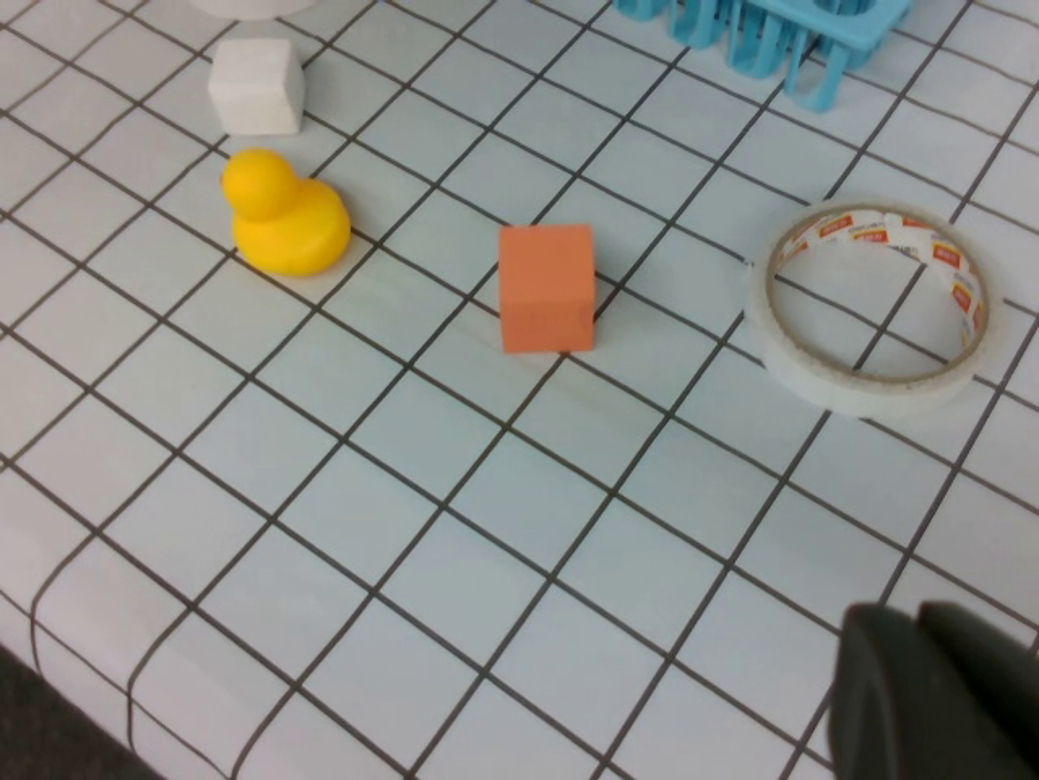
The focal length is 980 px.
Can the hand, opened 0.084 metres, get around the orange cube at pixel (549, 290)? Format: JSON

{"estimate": true}

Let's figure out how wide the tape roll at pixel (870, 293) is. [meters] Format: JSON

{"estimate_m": 0.091}

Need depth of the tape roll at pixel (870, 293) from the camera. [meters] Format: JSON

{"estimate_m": 0.405}

